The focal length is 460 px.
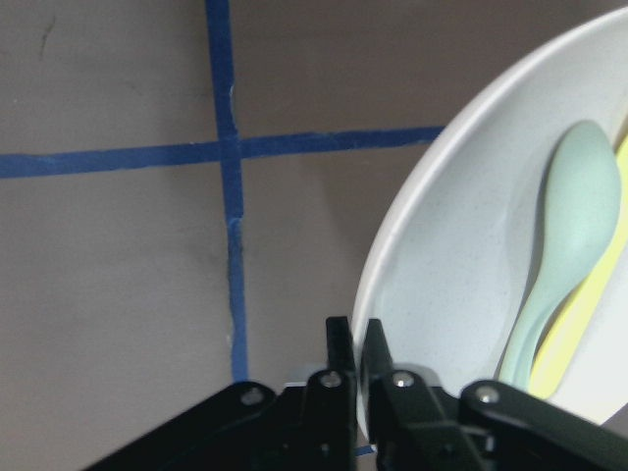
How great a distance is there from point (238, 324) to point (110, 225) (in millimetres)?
91

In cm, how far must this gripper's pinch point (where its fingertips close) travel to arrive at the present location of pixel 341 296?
12.0

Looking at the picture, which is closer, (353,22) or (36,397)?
(353,22)

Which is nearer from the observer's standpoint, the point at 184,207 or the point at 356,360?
the point at 356,360

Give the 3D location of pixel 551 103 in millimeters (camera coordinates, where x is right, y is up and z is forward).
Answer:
(76, 43, 152)

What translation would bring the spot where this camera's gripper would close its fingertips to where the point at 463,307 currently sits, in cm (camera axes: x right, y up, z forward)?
(4.6, 0.9, 2.6)

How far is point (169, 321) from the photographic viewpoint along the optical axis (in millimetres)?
254

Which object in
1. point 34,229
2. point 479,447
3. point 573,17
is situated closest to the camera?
point 479,447

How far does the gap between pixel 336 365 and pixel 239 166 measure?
0.442 ft

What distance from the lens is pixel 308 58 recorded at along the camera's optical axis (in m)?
0.22

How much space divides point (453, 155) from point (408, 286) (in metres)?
0.05

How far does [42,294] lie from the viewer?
8.99 inches

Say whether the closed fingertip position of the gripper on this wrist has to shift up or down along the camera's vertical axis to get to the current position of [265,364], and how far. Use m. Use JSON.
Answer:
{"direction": "down", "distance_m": 0.043}

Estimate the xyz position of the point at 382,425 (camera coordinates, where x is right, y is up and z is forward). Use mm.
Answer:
(15, -47, 113)

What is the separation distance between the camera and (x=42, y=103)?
19.4 centimetres

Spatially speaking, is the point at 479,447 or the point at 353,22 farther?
the point at 353,22

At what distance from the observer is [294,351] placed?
288 millimetres

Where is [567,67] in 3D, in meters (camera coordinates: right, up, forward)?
(0.079, 0.053, 0.146)

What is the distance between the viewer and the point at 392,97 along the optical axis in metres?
0.24

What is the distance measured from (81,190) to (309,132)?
111 mm

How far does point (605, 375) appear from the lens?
22.3cm

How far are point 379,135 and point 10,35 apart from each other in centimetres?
16.8

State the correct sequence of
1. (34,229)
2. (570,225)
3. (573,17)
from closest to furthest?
(570,225) → (34,229) → (573,17)

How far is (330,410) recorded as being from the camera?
0.328 feet

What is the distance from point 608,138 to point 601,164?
0.02 m

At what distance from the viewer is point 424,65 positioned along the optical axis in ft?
0.77

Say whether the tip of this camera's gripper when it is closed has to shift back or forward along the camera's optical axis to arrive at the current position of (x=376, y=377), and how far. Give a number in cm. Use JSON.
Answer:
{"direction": "back", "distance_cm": 3.9}
